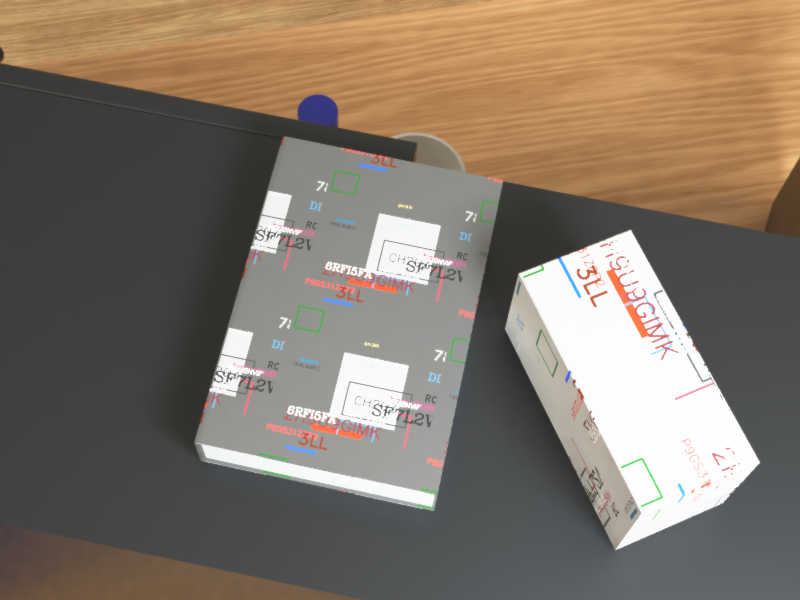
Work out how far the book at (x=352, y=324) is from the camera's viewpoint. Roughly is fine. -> 713 mm
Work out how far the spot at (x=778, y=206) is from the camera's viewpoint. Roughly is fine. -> 1194 mm
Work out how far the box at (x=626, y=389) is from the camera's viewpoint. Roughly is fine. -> 657 mm
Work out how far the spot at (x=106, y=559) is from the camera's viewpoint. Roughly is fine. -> 730 mm
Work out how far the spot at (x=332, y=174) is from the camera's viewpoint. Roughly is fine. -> 748 mm
